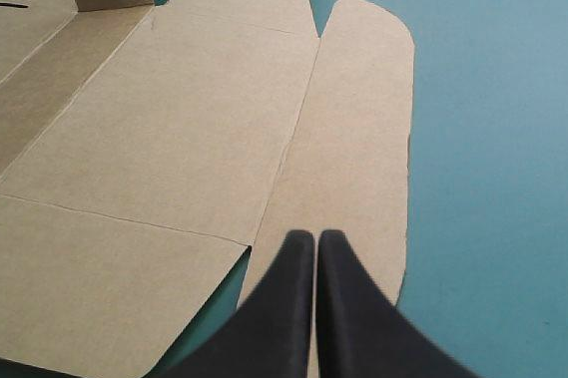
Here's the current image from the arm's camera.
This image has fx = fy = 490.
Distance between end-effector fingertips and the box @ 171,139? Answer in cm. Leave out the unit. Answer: 29.7
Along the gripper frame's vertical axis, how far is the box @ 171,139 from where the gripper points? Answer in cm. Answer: down 7.0
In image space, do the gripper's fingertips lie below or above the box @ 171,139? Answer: below
